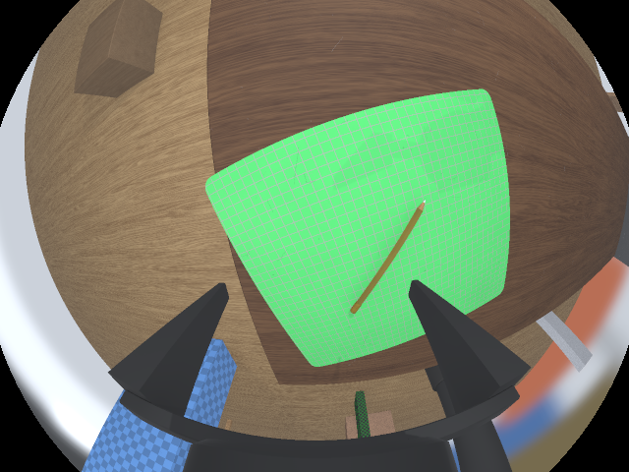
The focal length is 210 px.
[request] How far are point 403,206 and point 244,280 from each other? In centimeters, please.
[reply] ~18.7 cm
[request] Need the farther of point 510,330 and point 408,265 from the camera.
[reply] I think point 510,330.
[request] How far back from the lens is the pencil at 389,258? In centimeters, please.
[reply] Roughly 20.0 cm from the viewpoint.
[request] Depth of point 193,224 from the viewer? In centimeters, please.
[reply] I'd say 95.2 cm.
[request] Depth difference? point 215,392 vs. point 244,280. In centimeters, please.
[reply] 75.8 cm.
